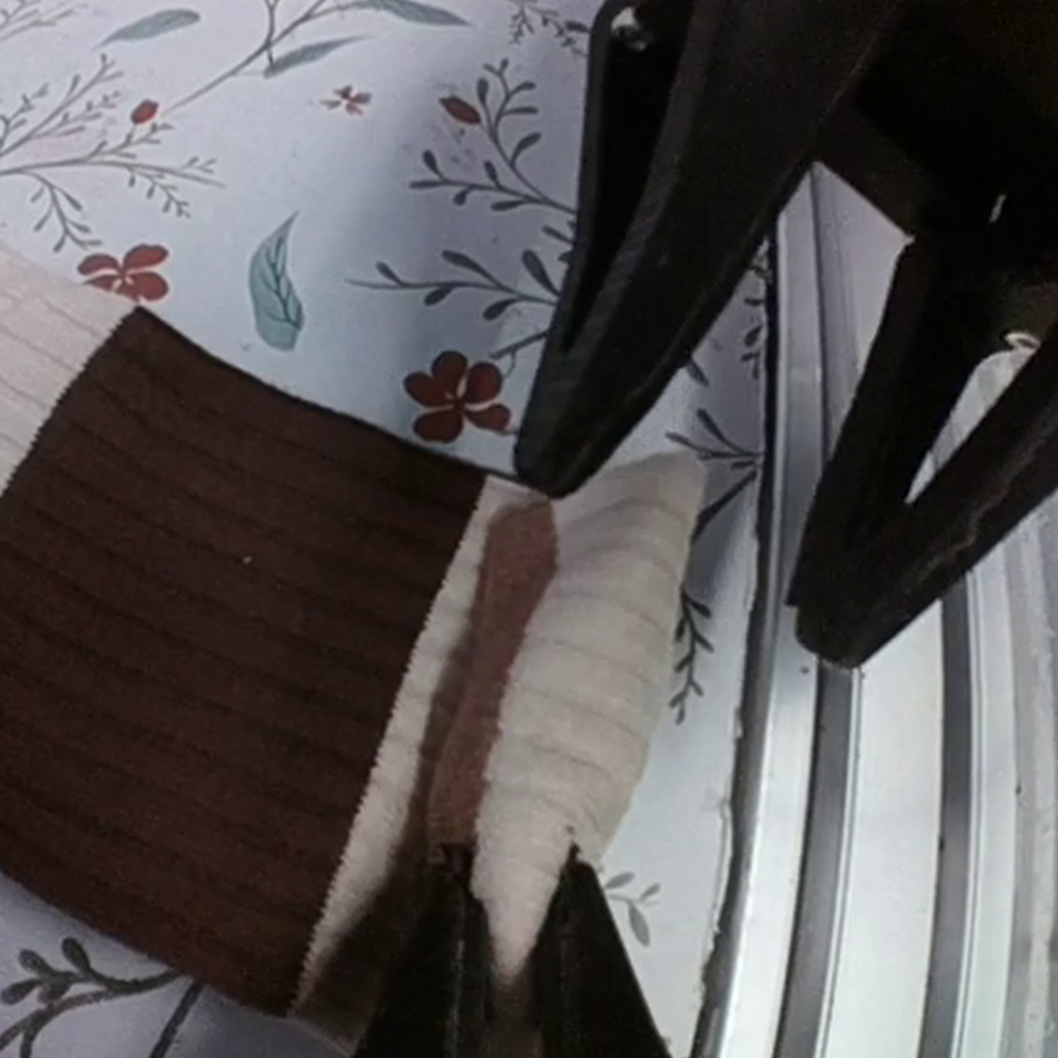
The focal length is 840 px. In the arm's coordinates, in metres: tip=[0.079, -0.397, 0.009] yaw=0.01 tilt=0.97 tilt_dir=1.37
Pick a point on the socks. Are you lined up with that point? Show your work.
Socks: at (175, 632)
Going straight down, the gripper lands at: (513, 898)
Gap right in the image ~ -0.045 m
Gap up in the image ~ 0.032 m
Image right, in the arm's axes = (cos(yaw), sin(yaw)) = (cos(0.01), sin(0.01)) = (1.000, 0.010)
Image up, in the arm's axes = (-sin(yaw), cos(yaw)) = (-0.010, 1.000)
Move = gap right * image right + gap up * image up = -0.045 * (1.000, 0.010) + 0.032 * (-0.010, 1.000) = (-0.045, 0.032) m
New position = tip + move = (0.079, -0.397) + (-0.045, 0.032) = (0.034, -0.365) m
Distance to move = sqrt((-0.045)**2 + 0.032**2) = 0.055 m
Lined up (within 0.02 m)? 0.055 >= 0.02, so no
